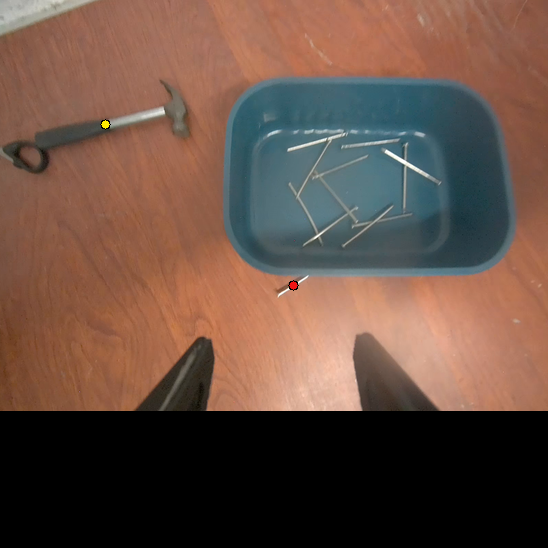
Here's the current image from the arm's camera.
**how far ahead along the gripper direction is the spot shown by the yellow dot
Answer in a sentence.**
Along the gripper's pointing direction, the spot shown by the yellow dot lies ahead of the fingertips by 21.3 cm.

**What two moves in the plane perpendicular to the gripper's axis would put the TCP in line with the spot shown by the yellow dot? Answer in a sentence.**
Along its own axes, the gripper should go toward the spot shown by the yellow dot by 20.7 cm to the left and 5.0 cm up.

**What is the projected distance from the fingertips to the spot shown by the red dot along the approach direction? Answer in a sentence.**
The fingertips would come level with the spot shown by the red dot after a forward move of 12.2 cm.

